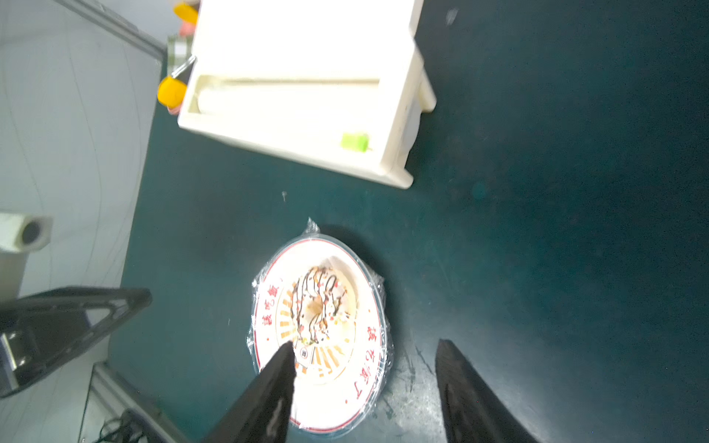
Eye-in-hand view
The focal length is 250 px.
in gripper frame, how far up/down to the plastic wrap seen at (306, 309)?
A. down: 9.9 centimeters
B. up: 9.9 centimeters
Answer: A.
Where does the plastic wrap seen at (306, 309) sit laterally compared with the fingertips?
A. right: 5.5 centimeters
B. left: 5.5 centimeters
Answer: B.
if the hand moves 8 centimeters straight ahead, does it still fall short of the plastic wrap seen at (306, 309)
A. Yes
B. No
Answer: A.
